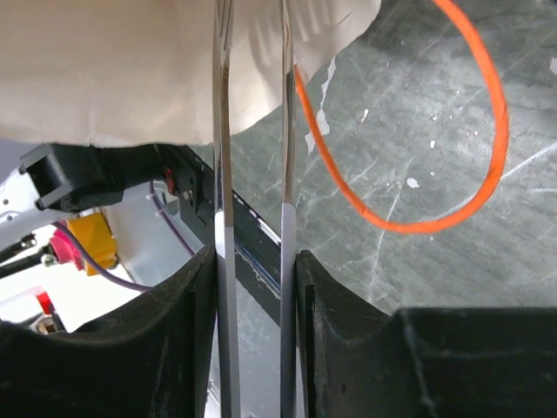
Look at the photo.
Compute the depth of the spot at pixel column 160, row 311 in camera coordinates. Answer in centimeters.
8.2 centimeters
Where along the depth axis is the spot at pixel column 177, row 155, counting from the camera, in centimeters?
45.9 centimeters
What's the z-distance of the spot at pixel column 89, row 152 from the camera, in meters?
0.419 meters
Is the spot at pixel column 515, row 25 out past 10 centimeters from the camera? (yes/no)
yes
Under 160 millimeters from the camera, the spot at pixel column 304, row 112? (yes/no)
no
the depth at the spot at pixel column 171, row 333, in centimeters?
7.4 centimeters
